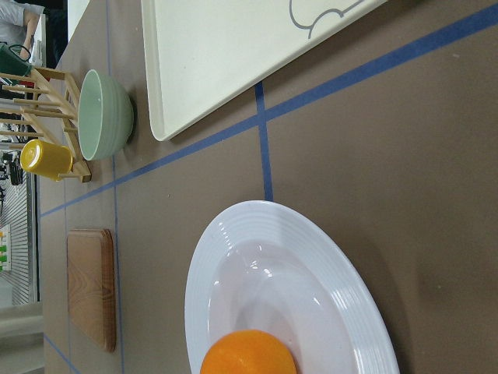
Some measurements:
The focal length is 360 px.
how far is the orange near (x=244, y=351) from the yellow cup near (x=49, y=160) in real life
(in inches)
24.8 inches.
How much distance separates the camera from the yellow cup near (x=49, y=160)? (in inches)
27.9 inches.
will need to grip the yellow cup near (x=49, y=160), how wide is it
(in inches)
2.6 inches.
